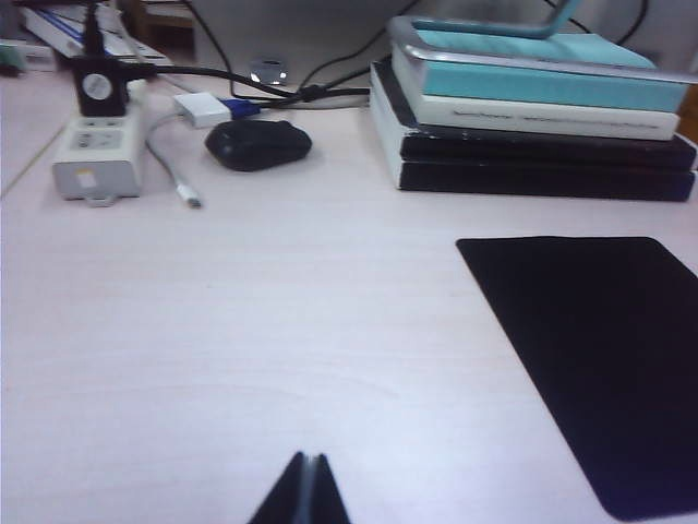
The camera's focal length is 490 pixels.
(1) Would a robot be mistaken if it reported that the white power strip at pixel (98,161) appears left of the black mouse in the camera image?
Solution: No.
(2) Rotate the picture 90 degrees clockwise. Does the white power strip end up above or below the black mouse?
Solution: Above.
